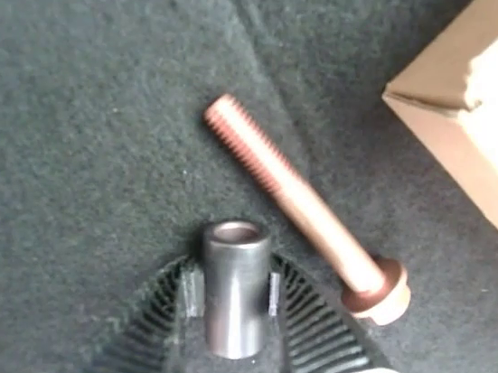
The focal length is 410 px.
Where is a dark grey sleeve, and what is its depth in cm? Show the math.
Pixel: (233, 301)
Edges: (236, 220), (239, 358)
Size in pixels = sqrt((239 - 236)^2 + (358 - 220)^2) = 138 px
Real size: about 4.1 cm
Distance = focal length * real size / size in pixels = 410 * 4.1 / 138 = 12.2 cm
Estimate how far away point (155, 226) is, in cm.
11.4
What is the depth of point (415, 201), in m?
0.124
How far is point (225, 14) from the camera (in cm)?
9.7
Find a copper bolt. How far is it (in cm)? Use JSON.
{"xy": [309, 216], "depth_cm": 11.3}
